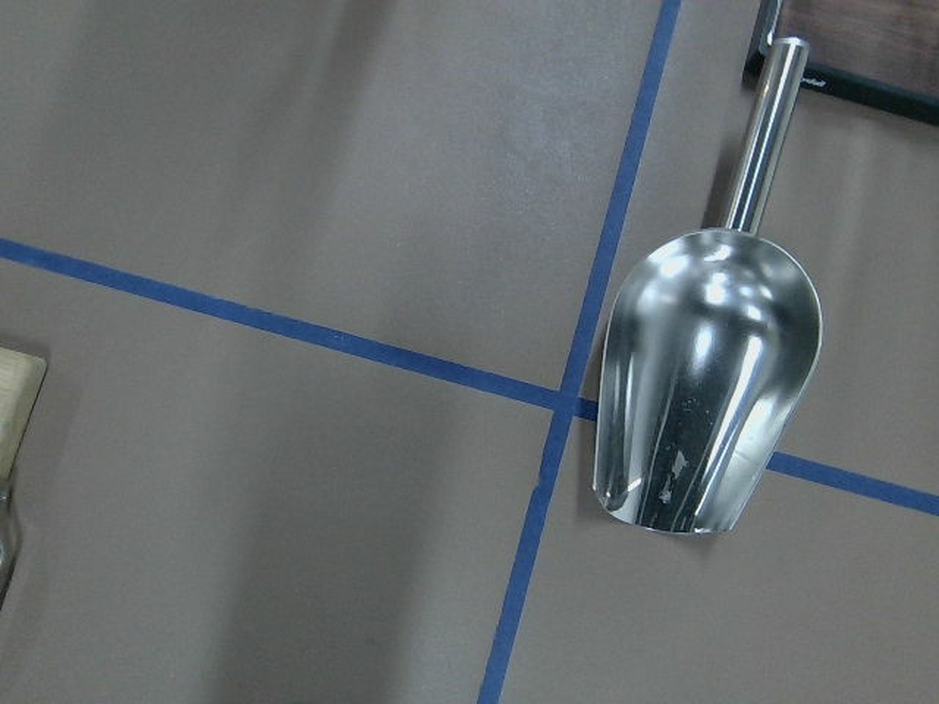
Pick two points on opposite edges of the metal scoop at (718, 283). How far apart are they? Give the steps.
True span ≈ 8.5 cm
Edge pixels: (653, 251), (822, 336)
Apparent span = √((822 − 653)² + (336 − 251)²) = 189 px
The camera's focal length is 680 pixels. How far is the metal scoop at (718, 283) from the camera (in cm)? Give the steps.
Depth = focal length × true span ÷ apparent span = 680 × 8.5 ÷ 189 = 30.6 cm
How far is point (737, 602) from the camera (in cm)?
33.6
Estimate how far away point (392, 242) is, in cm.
35.5
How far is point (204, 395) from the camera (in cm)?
34.4
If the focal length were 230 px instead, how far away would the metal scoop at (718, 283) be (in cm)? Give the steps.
Depth = focal length × true span ÷ apparent span = 230 × 8.5 ÷ 189 = 10.3 cm
